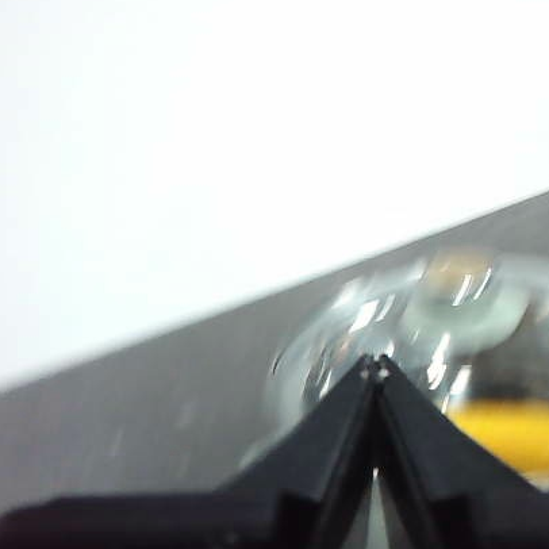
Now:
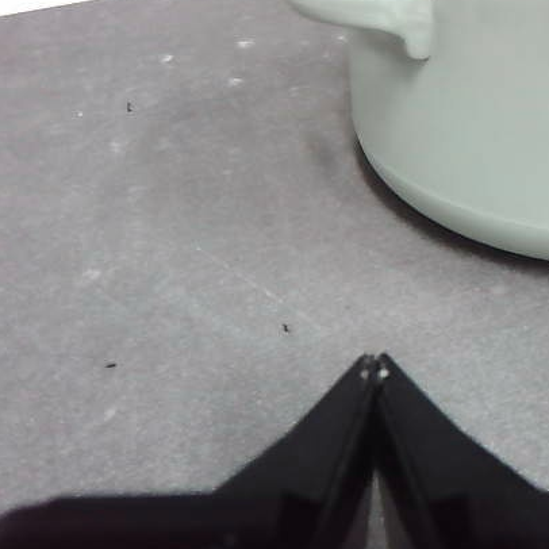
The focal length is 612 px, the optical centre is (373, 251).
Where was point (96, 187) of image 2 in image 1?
out of view
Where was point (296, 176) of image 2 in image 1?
out of view
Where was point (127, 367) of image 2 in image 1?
out of view
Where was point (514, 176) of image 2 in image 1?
out of view
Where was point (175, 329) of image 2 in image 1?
out of view
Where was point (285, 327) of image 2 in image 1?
out of view
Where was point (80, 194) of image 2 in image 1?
out of view
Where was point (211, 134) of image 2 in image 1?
hidden
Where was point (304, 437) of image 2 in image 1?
on the gripper
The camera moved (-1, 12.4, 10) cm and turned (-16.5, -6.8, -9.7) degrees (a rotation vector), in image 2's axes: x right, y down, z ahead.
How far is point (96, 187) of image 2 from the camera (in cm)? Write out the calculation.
Match in image 1: out of view, so can't triangulate
Depth ≈ 35.7 cm
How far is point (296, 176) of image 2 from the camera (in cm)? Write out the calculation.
Match in image 1: out of view, so can't triangulate
Depth ≈ 35.0 cm
